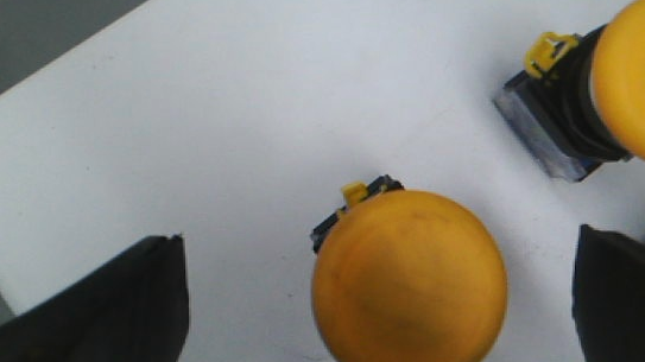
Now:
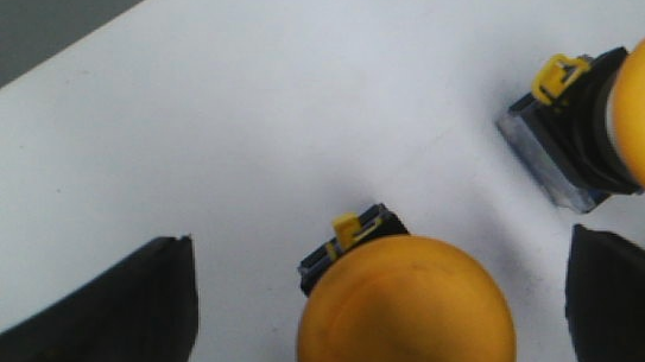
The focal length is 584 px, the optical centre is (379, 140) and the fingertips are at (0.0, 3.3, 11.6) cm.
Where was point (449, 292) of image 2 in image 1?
[447, 238]
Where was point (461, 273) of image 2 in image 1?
[457, 221]
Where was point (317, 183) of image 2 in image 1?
[326, 158]
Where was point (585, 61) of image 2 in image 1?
[574, 38]
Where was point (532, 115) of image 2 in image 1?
[526, 90]
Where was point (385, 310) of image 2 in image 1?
[390, 253]
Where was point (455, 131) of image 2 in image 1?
[454, 108]
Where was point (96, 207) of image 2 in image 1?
[114, 191]
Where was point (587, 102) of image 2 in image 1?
[574, 73]
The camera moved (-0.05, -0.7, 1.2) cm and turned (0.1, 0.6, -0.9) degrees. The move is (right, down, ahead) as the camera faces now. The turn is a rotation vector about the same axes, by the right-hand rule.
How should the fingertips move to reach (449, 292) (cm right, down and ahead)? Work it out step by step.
Match in image 1: (447, 238)
Lens distortion: small
With the camera's turn undone = (447, 238) rotated by (-0.1, -0.6, 0.9) degrees = (439, 240)
Disparity in y = 240 - 292 = -52 px
Pixels from centre = 240 - 140 = 100 px
Depth = (focal length × move down - pixels from centre × move ahead) / disparity = (584 × (-0.7) - 100 × 1.2) / (-52) = (-408.8 - 120) / (-52) = -528.8 / (-52) = 10.2 cm
Right of the camera = (x - centre x) × depth / focal length = (449 - 379) × 10.2 / 584 = 1.2 cm
Down from the camera = (y - centre y) × depth / focal length = (292 - 140) × 10.2 / 584 = 2.7 cm
From the fingertips = (right, down, depth) - fingertips = (1.2, 2.7, 10.2) - (0.0, 3.3, 11.6) = (1.2, -0.6, -1.4) cm
Is that point where the fingertips would close? maybe
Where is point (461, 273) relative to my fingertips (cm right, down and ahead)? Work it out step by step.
Match in image 1: (457, 221)
Lens distortion: small
With the camera's turn undone = (457, 221) rotated by (-0.1, -0.6, 0.9) degrees = (450, 223)
Disparity in y = 223 - 273 = -50 px
Pixels from centre = 223 - 140 = 83 px
Depth = (focal length × move down - pixels from centre × move ahead) / disparity = (584 × (-0.7) - 83 × 1.2) / (-50) = (-408.8 - 99.6) / (-50) = -508.4 / (-50) = 10.2 cm
Right of the camera = (x - centre x) × depth / focal length = (461 - 379) × 10.2 / 584 = 1.4 cm
Down from the camera = (y - centre y) × depth / focal length = (273 - 140) × 10.2 / 584 = 2.3 cm
From the fingertips = (right, down, depth) - fingertips = (1.4, 2.3, 10.2) - (0.0, 3.3, 11.6) = (1.4, -1.0, -1.4) cm
Is that point where the fingertips would close? maybe
